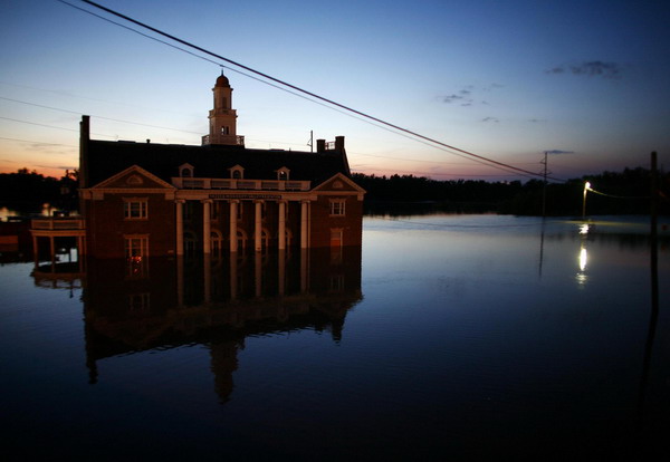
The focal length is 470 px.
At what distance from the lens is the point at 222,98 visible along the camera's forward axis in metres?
53.1

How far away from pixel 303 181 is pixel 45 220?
2473 centimetres

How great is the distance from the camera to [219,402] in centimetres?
1497

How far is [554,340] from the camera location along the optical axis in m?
22.0

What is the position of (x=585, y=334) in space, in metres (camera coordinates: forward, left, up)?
(23.19, -12.25, -5.05)

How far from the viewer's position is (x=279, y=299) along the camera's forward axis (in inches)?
1163

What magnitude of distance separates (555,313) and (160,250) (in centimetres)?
3371

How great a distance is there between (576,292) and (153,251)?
3549cm

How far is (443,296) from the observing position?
31.8 meters

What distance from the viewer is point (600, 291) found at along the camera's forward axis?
33.9 metres

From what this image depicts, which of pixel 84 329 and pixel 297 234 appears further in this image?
pixel 297 234

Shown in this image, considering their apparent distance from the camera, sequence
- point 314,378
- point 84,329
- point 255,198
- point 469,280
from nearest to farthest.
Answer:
point 314,378, point 84,329, point 469,280, point 255,198

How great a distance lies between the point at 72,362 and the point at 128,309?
8.10 metres

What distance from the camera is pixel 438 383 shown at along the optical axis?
16.8 m

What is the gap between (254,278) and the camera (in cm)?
3553

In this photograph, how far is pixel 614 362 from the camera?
19.4 meters

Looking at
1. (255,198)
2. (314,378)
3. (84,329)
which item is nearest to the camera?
(314,378)

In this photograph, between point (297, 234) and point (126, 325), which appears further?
point (297, 234)

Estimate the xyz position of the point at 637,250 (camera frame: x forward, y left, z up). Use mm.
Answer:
(59625, -37946, -2455)

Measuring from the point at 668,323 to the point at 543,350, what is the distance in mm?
9917

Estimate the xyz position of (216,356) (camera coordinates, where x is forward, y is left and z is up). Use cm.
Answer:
(1914, 480, -507)

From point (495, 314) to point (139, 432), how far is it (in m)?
20.1

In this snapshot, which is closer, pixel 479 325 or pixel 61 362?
pixel 61 362
